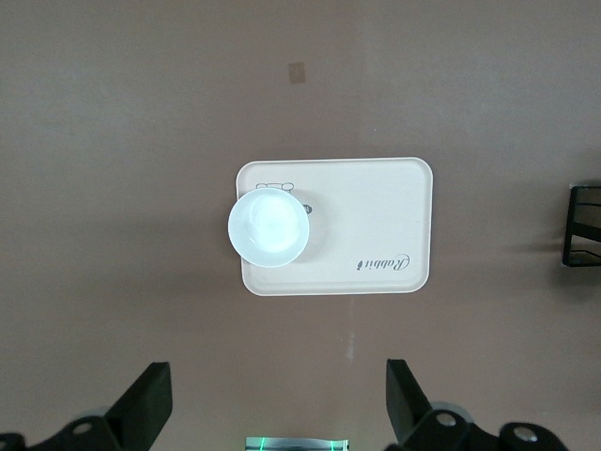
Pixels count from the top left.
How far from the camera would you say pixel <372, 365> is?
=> 63.9 centimetres.
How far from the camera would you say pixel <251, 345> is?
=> 63.5 centimetres.
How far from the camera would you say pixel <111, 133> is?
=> 56.4 centimetres.
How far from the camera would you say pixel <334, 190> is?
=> 57.7 centimetres.
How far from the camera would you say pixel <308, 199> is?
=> 58.0 centimetres.
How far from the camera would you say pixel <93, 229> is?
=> 59.5 centimetres.
